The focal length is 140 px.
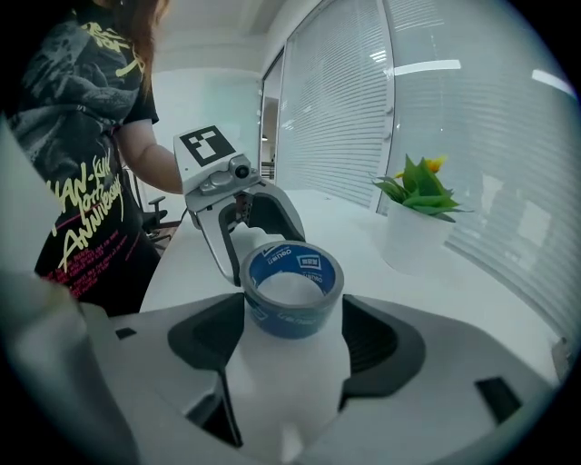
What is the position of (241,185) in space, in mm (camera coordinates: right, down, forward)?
(-66, -58, 169)

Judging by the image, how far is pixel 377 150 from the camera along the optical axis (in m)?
0.412

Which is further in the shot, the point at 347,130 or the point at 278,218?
the point at 347,130

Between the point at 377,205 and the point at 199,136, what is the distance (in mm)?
531

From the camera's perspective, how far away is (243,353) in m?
0.088

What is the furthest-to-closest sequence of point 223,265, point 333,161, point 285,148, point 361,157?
point 285,148
point 333,161
point 361,157
point 223,265

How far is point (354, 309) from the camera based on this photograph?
3.07 inches

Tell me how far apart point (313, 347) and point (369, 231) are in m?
0.298

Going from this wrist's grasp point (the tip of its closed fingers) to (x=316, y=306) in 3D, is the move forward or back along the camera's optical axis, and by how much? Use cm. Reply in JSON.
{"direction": "back", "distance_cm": 2.2}

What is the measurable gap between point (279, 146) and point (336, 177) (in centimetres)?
82.2

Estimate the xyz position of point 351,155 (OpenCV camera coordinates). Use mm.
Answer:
(261, -321, 522)

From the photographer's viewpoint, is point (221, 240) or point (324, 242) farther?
point (324, 242)

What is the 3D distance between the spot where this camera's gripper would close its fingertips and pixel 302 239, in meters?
0.077

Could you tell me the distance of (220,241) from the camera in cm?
13.1

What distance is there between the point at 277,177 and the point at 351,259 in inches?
49.43

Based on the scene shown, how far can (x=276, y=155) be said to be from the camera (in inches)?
48.46

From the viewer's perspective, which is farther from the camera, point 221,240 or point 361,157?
point 361,157

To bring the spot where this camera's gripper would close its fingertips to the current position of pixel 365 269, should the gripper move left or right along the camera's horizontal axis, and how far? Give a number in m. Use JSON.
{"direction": "right", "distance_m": 0.122}

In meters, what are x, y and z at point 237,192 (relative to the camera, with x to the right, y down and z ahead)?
(-0.069, -0.049, 0.165)

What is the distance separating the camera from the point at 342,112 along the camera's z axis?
499 millimetres

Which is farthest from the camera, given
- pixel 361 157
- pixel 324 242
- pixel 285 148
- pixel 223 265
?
pixel 285 148

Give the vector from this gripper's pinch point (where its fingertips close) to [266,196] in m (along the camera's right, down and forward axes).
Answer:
(-0.026, -0.097, 0.071)

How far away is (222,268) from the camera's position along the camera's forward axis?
0.399 ft

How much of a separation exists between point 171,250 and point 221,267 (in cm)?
17.2

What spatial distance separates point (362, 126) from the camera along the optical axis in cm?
43.6

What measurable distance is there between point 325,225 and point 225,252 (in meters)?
0.252

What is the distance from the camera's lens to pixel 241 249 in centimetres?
22.8
